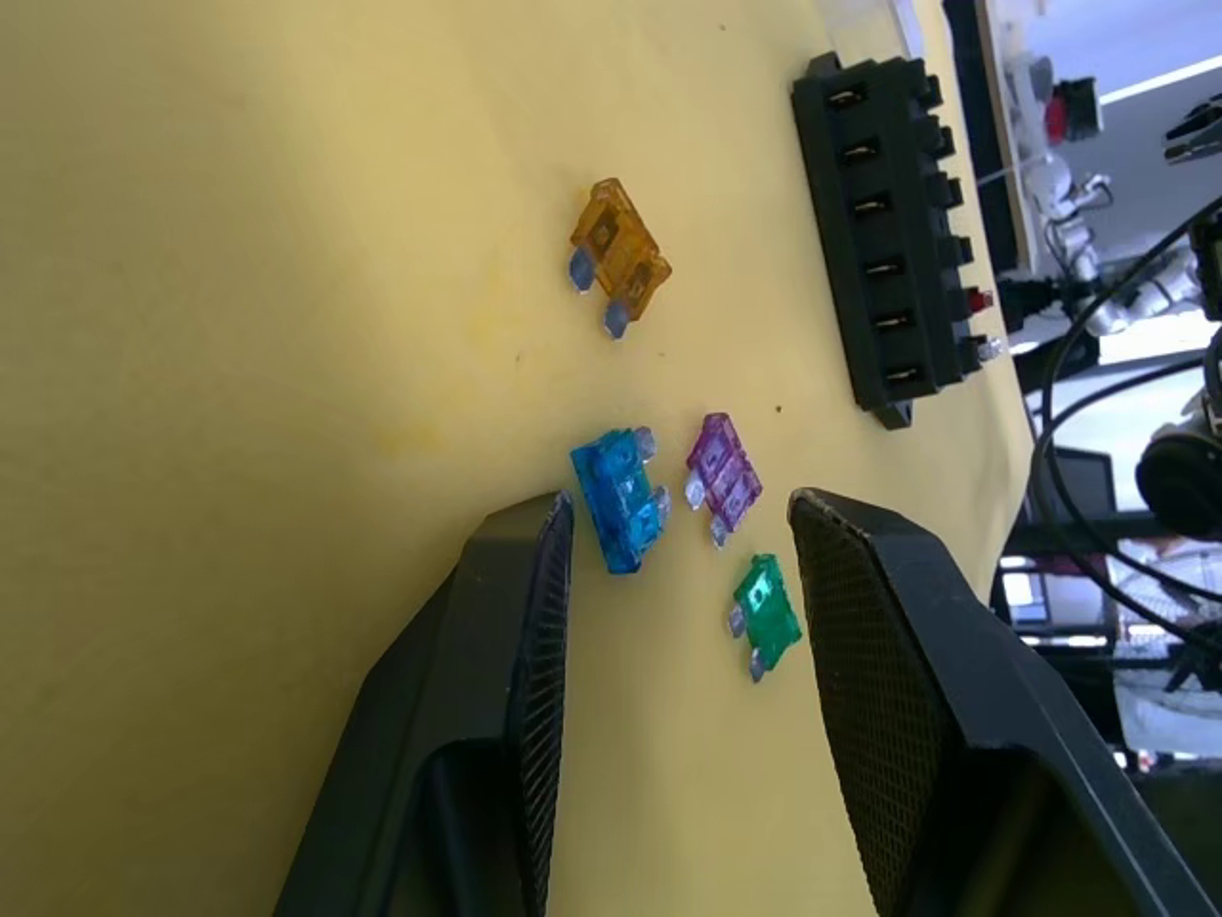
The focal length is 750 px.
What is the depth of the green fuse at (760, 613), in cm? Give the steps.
Actual size ~ 1.9 cm
Opposite edges: (747, 571), (777, 664)
Size in the image = sqrt((777 - 747)**2 + (664 - 571)**2) = 98 px
Depth = focal length * actual size / size in the image = 750 * 1.9 / 98 = 14.5 cm
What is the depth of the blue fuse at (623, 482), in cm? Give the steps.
Actual size ~ 1.9 cm
Opposite edges: (607, 432), (647, 553)
Size in the image = sqrt((647 - 607)**2 + (553 - 432)**2) = 127 px
Depth = focal length * actual size / size in the image = 750 * 1.9 / 127 = 11.2 cm
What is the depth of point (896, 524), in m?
0.079
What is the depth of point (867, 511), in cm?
8.5
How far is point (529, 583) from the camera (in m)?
0.071
